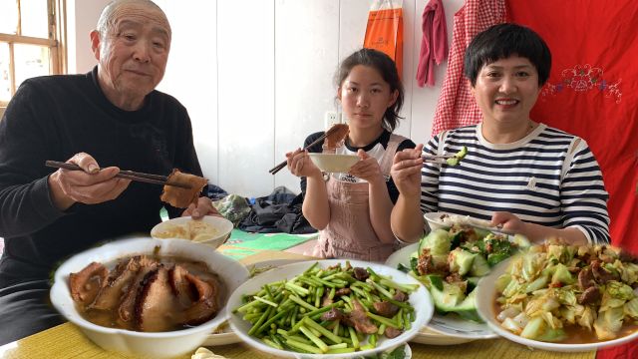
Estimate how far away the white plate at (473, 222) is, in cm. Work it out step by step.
Endpoints: (429, 227), (513, 233)
Physical size ≈ 13.4 cm
Size in the image = √((513 − 429)² + (233 − 227)²) = 84 px
Focal length ≈ 440 px
Distance = focal length × physical size / size in the image = 440 × 13.4 / 84 = 70.2 cm
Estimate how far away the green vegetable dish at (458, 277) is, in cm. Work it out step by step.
Endpoints: (488, 230), (437, 313)
Physical size ≈ 13.4 cm
Size in the image = √((488 − 437)² + (313 − 230)²) = 97 px
Distance = focal length × physical size / size in the image = 440 × 13.4 / 97 = 60.8 cm
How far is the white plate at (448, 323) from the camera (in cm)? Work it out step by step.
Endpoints: (393, 252), (471, 342)
Physical size ≈ 16.0 cm
Size in the image = √((471 − 393)² + (342 − 252)²) = 119 px
Distance = focal length × physical size / size in the image = 440 × 16.0 / 119 = 59.2 cm
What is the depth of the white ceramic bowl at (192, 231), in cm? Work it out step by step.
Endpoints: (156, 224), (230, 237)
Physical size ≈ 10.9 cm
Size in the image = √((230 − 156)² + (237 − 224)²) = 75 px
Distance = focal length × physical size / size in the image = 440 × 10.9 / 75 = 63.9 cm
